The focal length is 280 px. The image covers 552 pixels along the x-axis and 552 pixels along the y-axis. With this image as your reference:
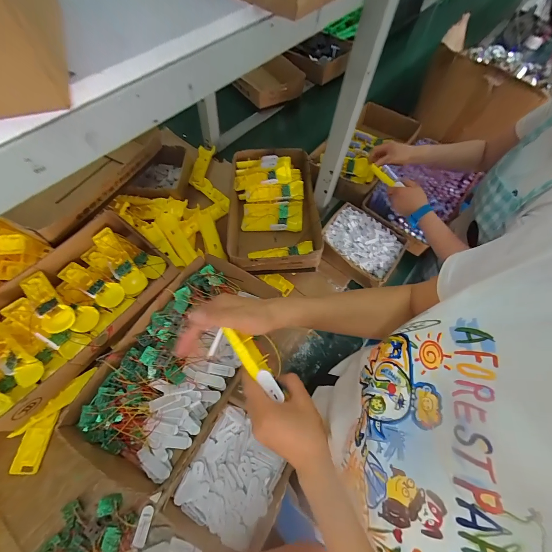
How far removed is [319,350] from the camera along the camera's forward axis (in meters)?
0.666

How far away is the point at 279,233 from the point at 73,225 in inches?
18.54

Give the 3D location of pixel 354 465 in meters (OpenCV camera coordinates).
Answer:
(0.070, 0.170, 0.247)

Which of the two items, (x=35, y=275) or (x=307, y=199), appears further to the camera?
(x=307, y=199)

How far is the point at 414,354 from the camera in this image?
252 millimetres

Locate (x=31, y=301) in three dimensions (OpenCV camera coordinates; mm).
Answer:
(-462, 48, 518)

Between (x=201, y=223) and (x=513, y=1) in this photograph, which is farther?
(x=513, y=1)

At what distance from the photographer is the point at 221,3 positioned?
287 mm

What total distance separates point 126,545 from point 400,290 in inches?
24.12

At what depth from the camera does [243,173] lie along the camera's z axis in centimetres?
77.4

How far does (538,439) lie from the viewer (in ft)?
0.501

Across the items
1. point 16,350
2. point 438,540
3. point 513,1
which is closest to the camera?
point 438,540

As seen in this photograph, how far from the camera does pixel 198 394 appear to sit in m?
0.534

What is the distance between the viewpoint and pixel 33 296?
521 mm

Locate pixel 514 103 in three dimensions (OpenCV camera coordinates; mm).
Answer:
(646, -469, 774)

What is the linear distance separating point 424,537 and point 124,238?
0.666 metres

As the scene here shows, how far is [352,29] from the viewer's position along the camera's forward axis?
0.927m

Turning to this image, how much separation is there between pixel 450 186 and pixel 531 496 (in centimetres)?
86.3

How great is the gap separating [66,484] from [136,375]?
21.4 centimetres

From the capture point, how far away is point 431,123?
86.4cm

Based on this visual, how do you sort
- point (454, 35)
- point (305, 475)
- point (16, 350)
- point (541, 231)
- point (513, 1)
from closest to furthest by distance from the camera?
point (541, 231), point (305, 475), point (16, 350), point (454, 35), point (513, 1)

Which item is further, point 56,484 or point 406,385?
point 56,484

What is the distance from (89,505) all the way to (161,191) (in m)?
0.682
